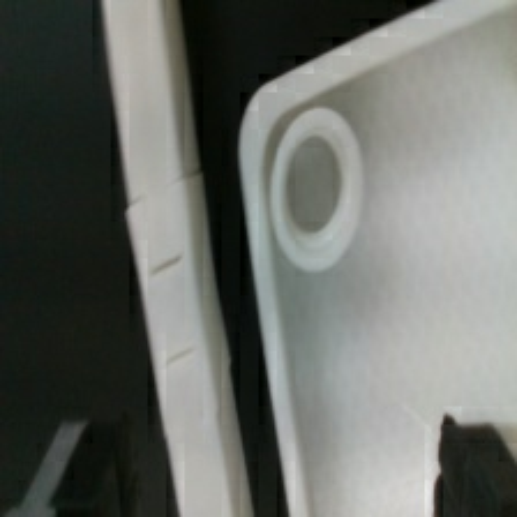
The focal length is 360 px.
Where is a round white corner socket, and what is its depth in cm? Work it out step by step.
Location: (319, 250)
Endpoints: (271, 190), (361, 190)
Size in pixels = 361 - 271 = 90 px
Real size ~ 3.2 cm
Distance from the camera = focal length * real size / size in pixels = 360 * 3.2 / 90 = 12.8 cm
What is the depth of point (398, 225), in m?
0.155
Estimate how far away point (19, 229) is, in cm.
17.0
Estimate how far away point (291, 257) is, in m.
0.133
